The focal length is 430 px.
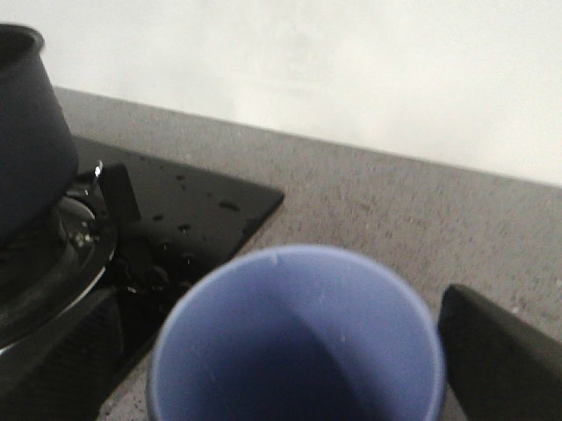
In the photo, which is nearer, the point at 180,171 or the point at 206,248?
the point at 206,248

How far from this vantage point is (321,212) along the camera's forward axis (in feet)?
1.135

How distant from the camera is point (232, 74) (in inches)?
17.45

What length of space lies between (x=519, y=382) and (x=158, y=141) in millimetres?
421

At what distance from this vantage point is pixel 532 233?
0.315m

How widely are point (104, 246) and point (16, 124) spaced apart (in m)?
0.110

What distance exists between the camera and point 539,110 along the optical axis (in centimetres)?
32.9

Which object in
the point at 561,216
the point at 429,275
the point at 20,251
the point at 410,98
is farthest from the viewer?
the point at 410,98

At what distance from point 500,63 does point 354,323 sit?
0.271 m

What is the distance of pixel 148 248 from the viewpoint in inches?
12.27

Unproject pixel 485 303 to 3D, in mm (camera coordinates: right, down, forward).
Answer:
(48, 24, 100)

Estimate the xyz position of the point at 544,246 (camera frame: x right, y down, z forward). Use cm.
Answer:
(18.6, 3.2, 30.5)

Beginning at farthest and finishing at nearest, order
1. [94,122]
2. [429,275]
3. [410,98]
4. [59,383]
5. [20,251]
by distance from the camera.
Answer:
[94,122] → [410,98] → [429,275] → [20,251] → [59,383]

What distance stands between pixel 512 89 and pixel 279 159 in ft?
0.652

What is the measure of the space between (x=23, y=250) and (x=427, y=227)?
277mm

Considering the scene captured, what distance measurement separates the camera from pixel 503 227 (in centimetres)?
32.2

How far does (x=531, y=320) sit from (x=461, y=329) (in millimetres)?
189

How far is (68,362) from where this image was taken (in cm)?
8.9

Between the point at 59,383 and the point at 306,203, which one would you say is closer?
the point at 59,383

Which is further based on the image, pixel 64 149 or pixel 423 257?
pixel 423 257

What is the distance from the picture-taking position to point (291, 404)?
151 millimetres

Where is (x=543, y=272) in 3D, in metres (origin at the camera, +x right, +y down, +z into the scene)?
(0.175, 0.048, 0.287)

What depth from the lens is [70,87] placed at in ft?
1.898
